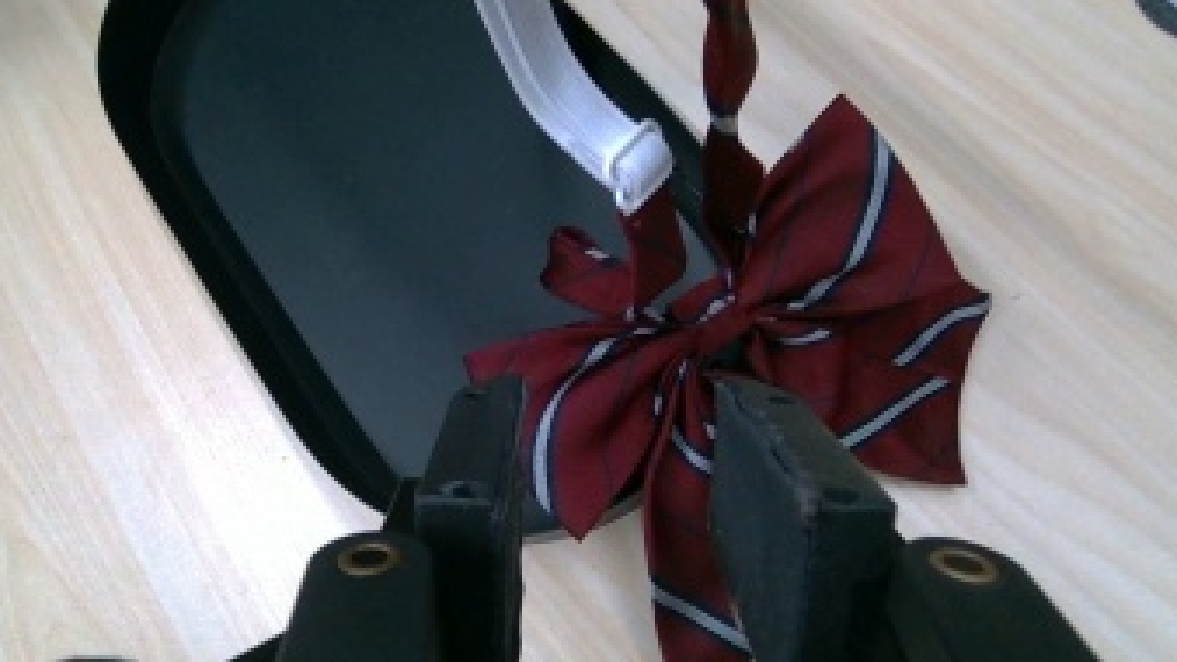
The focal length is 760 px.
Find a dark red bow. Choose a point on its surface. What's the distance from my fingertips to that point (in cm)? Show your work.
Where the fingertips would meet: at (604, 437), depth ~ 11.2 cm
Dark red bow: at (837, 311), depth ~ 19.6 cm
Ahead = object depth - fingertip depth = 19.6 - 11.2 = 8.4 cm
Right of the fingertips ~ 6.7 cm
Down from the fingertips ~ -2.6 cm
Distance = sqrt(ahead**2 + right**2 + down**2) = sqrt(8.4**2 + 6.7**2 + (-2.6)**2) = 11.1 cm
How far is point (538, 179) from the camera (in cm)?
27.2
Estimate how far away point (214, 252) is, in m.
0.285
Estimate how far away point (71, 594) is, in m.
0.261
